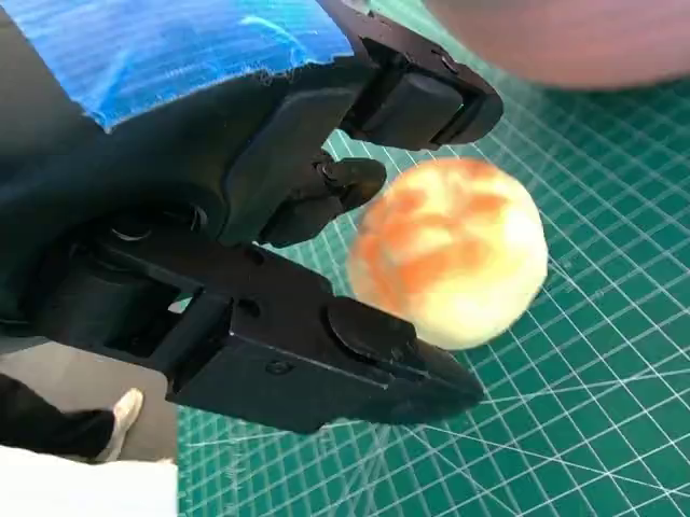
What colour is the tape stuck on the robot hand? Blue
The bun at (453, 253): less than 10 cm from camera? No
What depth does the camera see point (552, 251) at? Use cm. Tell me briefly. Looks like 16.8 cm.
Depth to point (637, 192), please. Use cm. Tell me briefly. It's roughly 16.0 cm from the lens.
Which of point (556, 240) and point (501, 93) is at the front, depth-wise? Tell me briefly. It looks like point (556, 240) is nearer.
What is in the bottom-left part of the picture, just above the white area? A person's leg and shoe
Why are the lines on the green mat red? The lines on the green mat are white, not red.
